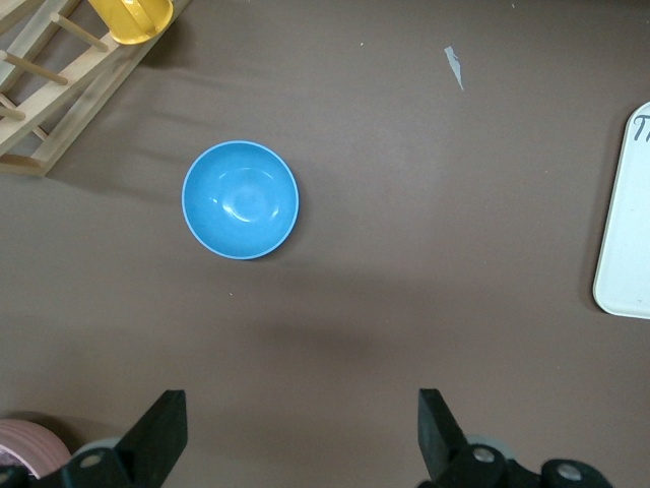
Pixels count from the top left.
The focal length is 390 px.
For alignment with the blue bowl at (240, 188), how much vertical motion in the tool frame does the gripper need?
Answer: 0.108 m up
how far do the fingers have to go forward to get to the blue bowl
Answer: 0.334 m
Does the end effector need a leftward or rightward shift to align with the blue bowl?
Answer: left
